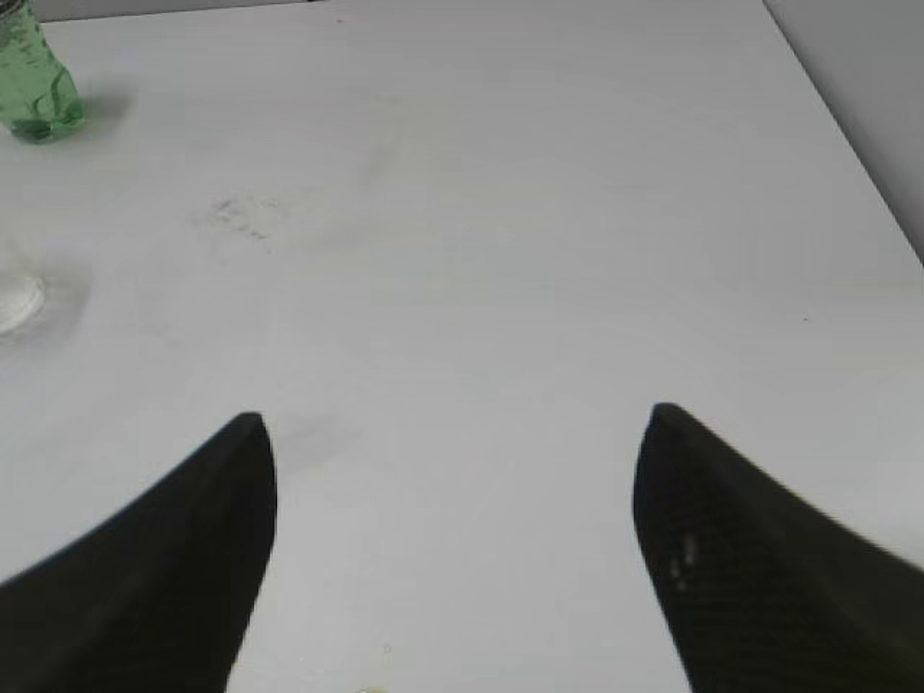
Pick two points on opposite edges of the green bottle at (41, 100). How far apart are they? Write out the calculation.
True span ~ 8.1 cm
Edge pixels: (41, 28), (41, 140)
Span in pixels = 140 - 28 = 112 px
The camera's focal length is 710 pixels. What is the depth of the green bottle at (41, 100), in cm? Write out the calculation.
Distance = focal length * true span / span in pixels = 710 * 8.1 / 112 = 51.3 cm
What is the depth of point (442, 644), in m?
0.309
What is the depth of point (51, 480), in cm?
36.3
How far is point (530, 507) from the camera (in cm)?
34.5
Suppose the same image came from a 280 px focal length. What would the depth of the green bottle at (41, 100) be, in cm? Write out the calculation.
Distance = focal length * true span / span in pixels = 280 * 8.1 / 112 = 20.2 cm
